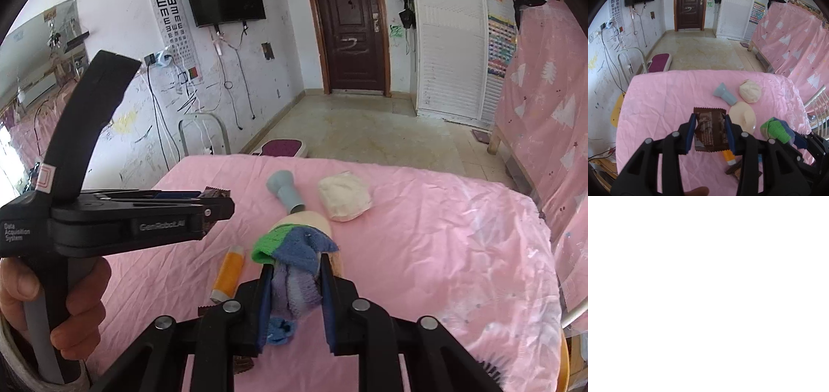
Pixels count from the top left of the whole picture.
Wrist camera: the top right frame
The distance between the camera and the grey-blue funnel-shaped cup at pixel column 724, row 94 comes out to 18.2 cm.
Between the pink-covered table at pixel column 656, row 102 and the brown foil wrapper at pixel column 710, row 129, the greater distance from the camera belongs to the pink-covered table.
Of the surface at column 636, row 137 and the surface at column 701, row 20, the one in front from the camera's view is the surface at column 636, row 137.
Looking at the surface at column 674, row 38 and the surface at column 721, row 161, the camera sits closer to the surface at column 721, row 161.
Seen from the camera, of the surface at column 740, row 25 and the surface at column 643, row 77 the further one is the surface at column 740, row 25.
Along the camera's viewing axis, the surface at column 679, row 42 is 177.8 cm out.
